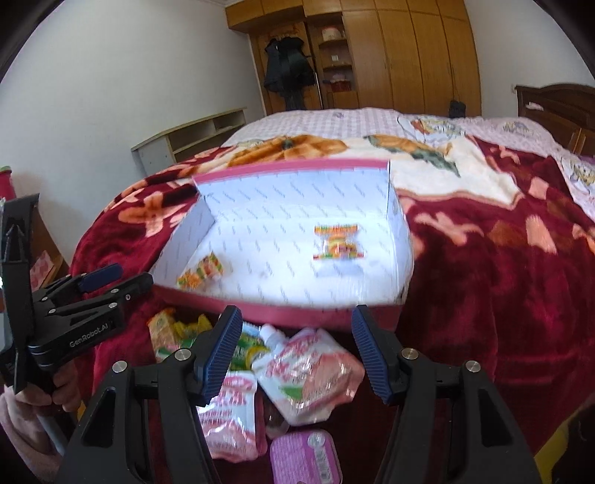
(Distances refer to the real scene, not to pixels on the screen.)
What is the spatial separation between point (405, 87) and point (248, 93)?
2.04 metres

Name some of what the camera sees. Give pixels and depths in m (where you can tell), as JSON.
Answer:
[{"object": "pink tin", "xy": [305, 462]}, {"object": "white box", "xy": [297, 286], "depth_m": 0.240}]

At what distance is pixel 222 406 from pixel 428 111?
301.7 cm

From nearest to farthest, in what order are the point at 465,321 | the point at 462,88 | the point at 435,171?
the point at 465,321, the point at 435,171, the point at 462,88

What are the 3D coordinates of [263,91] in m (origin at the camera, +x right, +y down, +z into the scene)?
(-0.536, -2.407, 2.837)

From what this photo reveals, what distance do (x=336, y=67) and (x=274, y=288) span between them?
3.24 metres

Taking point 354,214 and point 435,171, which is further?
point 435,171

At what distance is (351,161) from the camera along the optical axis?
239 millimetres

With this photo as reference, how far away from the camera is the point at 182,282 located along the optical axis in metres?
0.25

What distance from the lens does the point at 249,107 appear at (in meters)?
2.63

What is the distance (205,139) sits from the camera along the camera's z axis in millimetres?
1523

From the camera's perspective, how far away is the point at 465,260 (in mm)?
191

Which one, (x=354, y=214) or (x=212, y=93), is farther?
(x=212, y=93)

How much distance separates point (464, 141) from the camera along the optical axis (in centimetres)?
49.9

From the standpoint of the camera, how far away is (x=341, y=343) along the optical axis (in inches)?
7.57

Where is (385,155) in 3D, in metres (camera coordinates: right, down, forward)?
(0.224, -0.246, 0.527)

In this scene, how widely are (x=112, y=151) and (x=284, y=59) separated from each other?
2.48 meters

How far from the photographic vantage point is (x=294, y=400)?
13.8 cm
